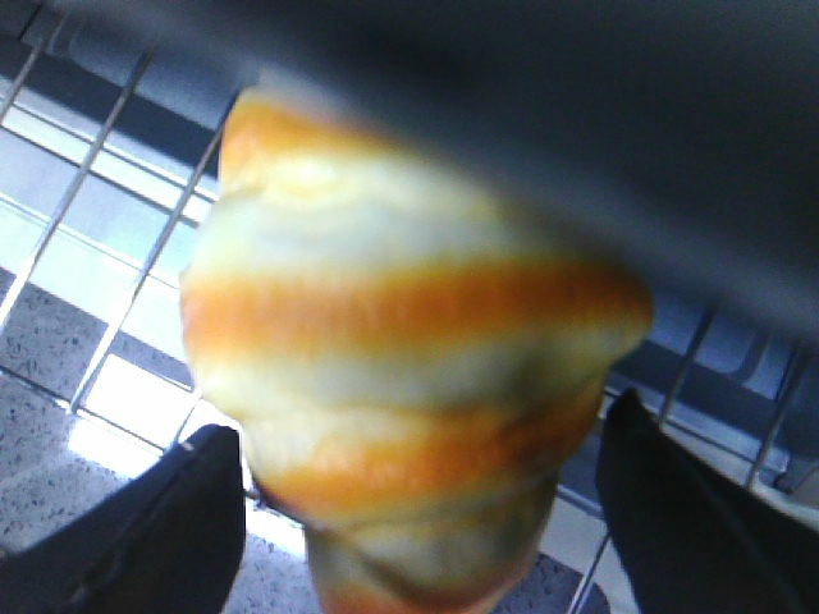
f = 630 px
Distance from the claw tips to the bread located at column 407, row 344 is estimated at 4.0 centimeters.
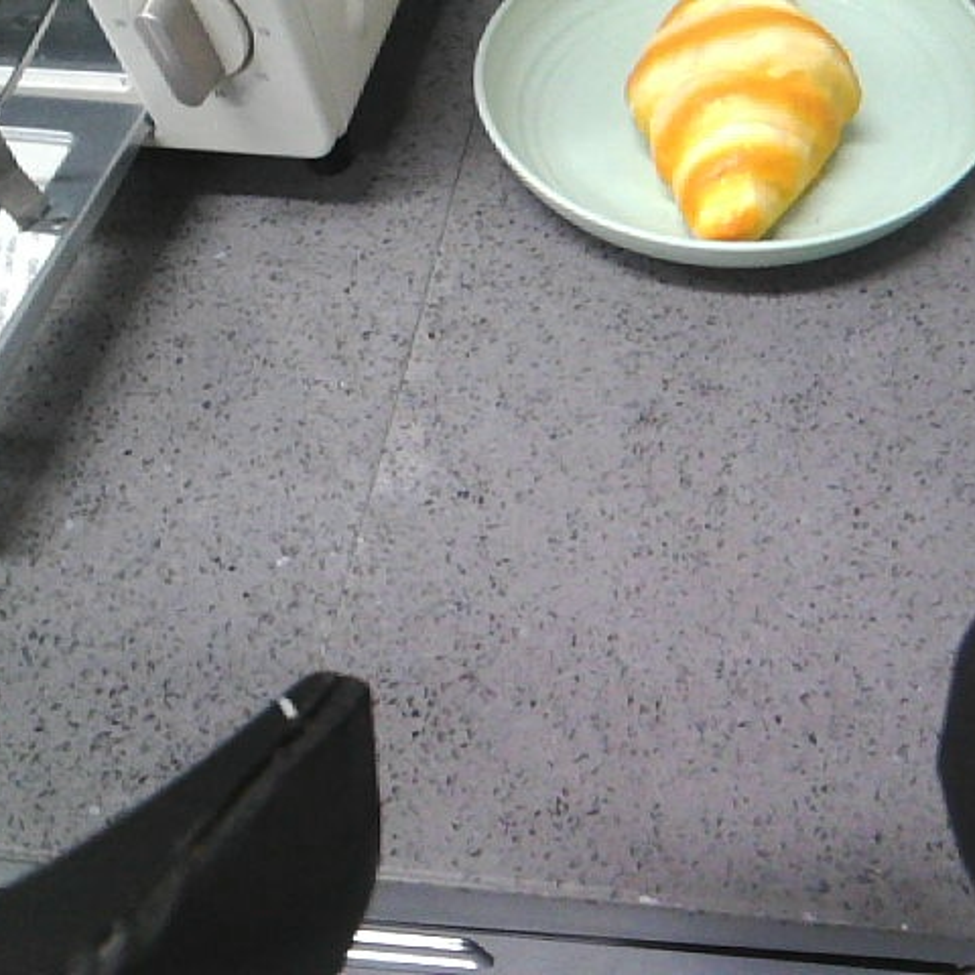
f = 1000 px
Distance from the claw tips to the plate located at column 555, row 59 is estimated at 35.2 centimeters.
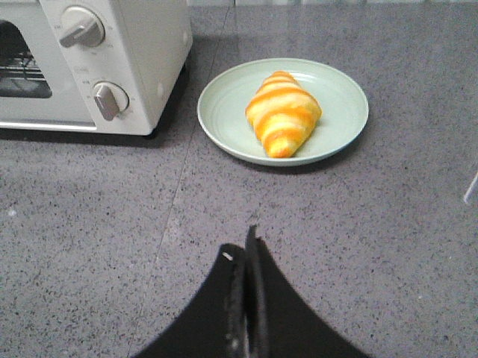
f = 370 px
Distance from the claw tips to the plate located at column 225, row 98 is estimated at 36.9 centimeters.
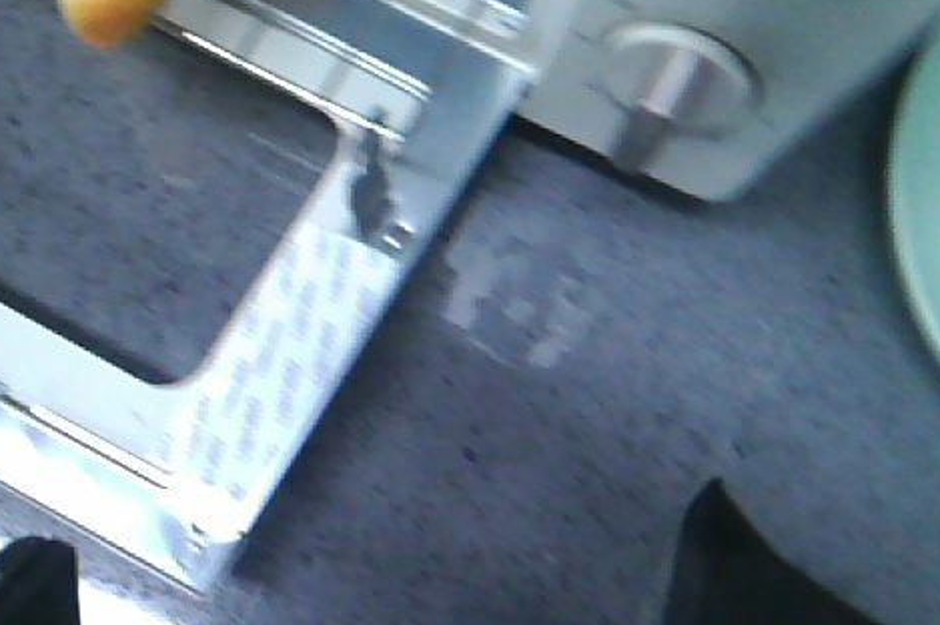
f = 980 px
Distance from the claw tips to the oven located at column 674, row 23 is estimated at 14.7 centimeters.
